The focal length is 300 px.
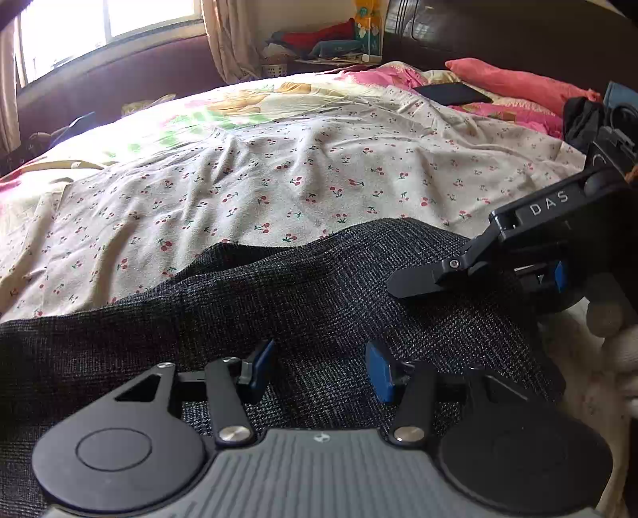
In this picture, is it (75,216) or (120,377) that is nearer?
(120,377)

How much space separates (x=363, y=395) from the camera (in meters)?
0.14

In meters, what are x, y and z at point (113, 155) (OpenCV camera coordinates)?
(-0.400, -0.233, 0.434)

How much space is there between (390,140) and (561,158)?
377 millimetres

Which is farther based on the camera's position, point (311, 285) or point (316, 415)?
point (311, 285)

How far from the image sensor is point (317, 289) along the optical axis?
0.577ft

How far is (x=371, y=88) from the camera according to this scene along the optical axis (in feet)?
2.09

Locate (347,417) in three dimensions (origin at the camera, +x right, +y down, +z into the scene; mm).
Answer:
(12, 67, 130)

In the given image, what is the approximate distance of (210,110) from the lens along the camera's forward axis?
0.57 m

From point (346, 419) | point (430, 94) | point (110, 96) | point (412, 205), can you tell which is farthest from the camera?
point (110, 96)

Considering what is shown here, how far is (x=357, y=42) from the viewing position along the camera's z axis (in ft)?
4.22

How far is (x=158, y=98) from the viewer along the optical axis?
136.3 centimetres

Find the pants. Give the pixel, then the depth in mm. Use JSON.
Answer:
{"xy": [279, 295], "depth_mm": 173}

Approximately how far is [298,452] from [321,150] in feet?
1.12

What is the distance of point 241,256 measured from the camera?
0.20 metres

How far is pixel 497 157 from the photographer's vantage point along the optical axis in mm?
343

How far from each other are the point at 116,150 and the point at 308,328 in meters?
0.57

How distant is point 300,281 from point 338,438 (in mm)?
124
